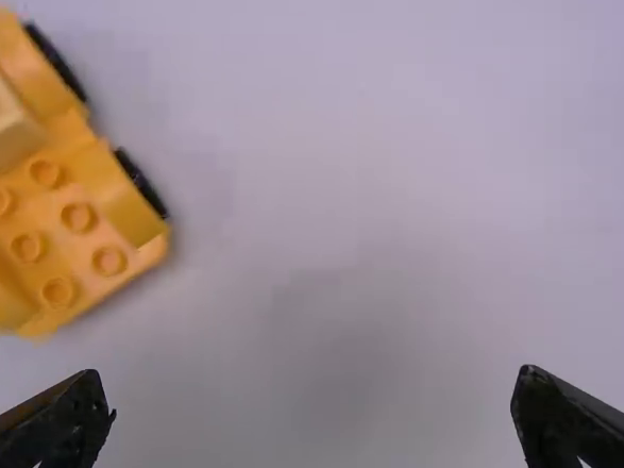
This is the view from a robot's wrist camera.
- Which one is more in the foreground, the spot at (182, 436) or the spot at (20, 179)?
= spot at (20, 179)
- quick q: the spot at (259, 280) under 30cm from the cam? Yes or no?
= yes
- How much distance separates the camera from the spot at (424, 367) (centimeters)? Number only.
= 16.0
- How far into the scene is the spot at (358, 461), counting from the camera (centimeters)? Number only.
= 15.2
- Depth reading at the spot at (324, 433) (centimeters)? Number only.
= 15.1
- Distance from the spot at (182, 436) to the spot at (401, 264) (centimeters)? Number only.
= 10.1
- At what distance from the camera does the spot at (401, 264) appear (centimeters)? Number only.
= 16.3
